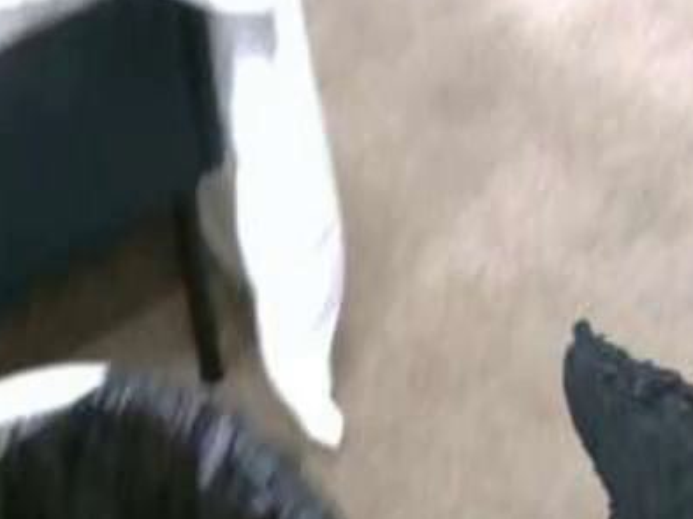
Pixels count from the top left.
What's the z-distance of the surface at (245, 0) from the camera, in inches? Roughly 24.8 in from the viewpoint.
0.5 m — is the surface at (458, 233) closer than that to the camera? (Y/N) N.
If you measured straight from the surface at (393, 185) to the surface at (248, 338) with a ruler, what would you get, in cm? That's roughly 23.2 cm.
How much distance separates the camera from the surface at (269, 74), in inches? Roughly 27.1 in from the viewpoint.
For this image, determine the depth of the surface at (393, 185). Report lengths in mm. Depth: 998 mm.
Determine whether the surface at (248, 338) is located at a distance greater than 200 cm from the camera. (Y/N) N.
